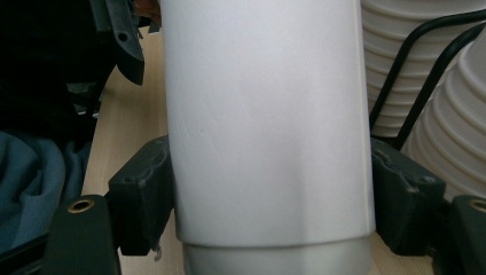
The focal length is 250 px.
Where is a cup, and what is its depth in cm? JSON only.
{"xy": [269, 125], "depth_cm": 6.5}
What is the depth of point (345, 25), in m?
0.071
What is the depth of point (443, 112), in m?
0.140
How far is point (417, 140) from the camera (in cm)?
16.5
